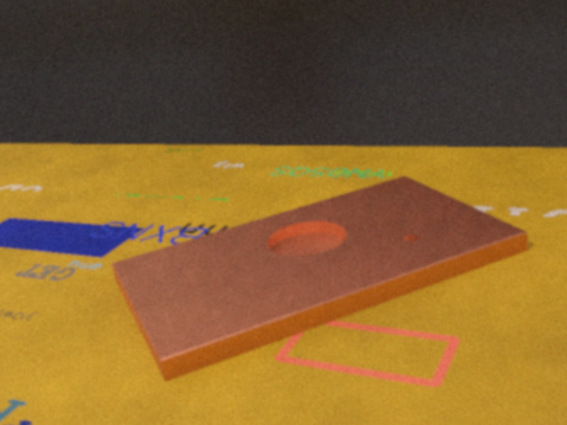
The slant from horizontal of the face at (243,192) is 0 degrees.
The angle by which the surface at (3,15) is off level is 90 degrees.
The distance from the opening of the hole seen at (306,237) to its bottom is 0.005m.
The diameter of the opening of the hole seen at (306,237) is 0.034m.
